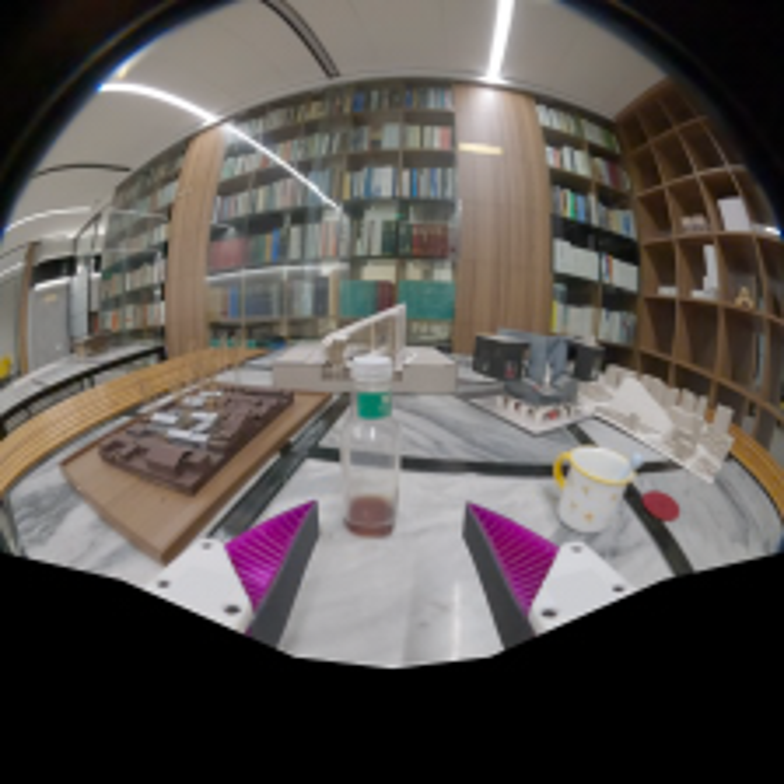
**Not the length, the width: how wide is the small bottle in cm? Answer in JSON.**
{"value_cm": 5.2}

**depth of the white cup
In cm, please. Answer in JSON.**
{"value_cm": 29.7}

